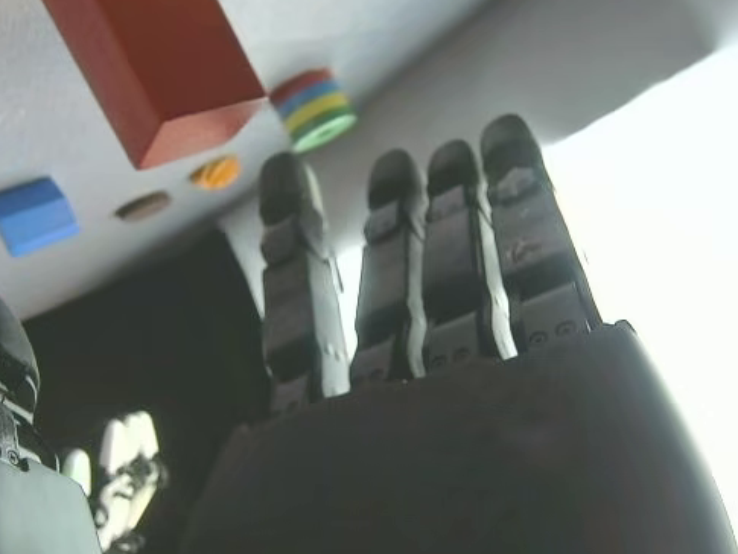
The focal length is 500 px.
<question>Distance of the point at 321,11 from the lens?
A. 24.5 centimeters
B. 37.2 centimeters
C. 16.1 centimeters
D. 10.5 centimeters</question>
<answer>A. 24.5 centimeters</answer>
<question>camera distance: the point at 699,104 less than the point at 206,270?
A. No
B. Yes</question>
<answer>B. Yes</answer>
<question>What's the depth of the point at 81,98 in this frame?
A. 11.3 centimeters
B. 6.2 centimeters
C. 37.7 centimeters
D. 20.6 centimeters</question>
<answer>D. 20.6 centimeters</answer>
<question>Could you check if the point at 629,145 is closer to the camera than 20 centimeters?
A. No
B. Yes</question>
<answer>A. No</answer>
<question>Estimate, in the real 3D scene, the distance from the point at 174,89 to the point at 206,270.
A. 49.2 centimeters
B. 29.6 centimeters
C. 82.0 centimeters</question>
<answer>C. 82.0 centimeters</answer>
